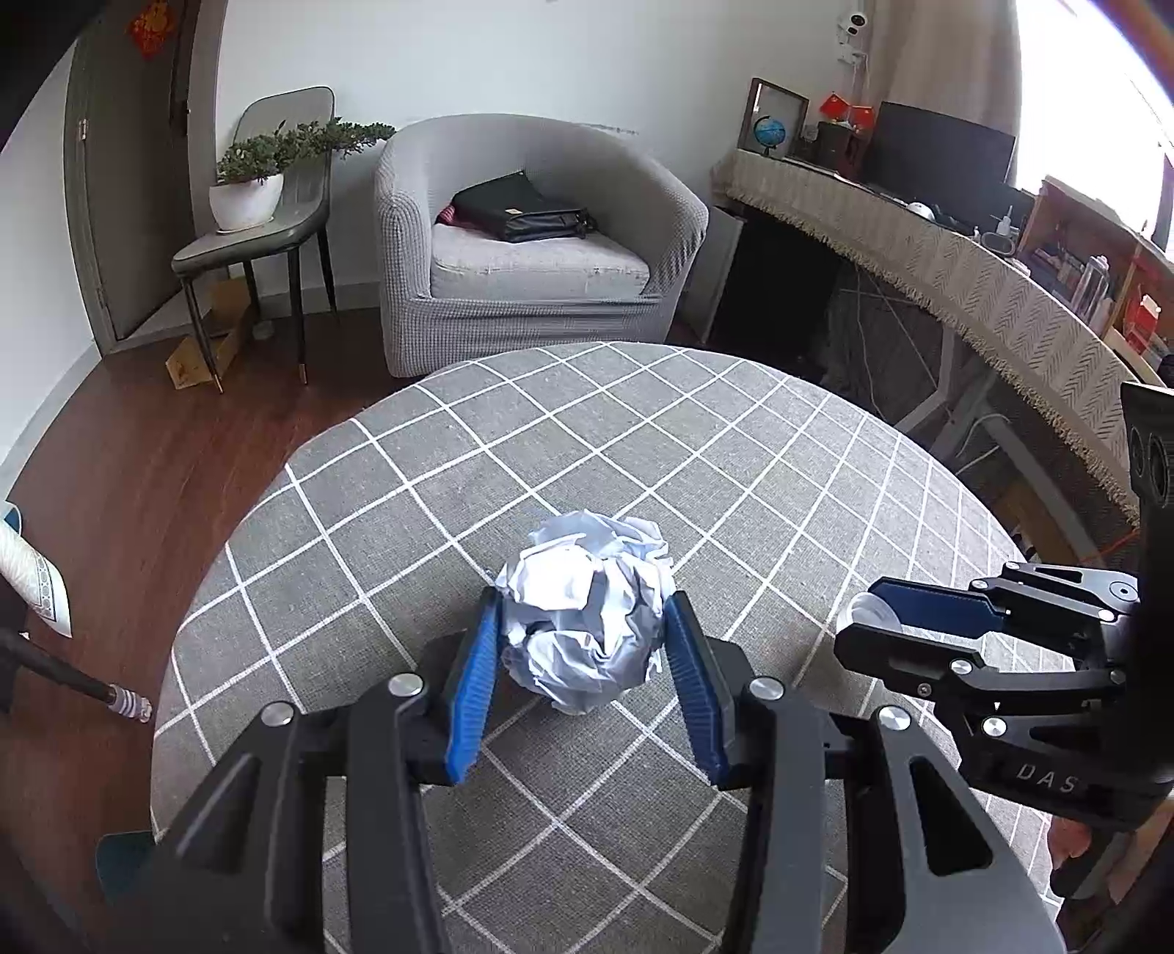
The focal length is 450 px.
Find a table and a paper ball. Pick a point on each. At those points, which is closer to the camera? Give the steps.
Table: pixel (412, 500), depth ≈ 17.2 cm
Paper ball: pixel (588, 610), depth ≈ 11.0 cm
Compare the depths: 11.0 < 17.2
Closer: paper ball
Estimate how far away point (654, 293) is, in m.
0.96
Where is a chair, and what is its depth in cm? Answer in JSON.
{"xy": [290, 229], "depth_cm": 76.4}
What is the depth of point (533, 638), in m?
0.10
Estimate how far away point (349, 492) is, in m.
0.17
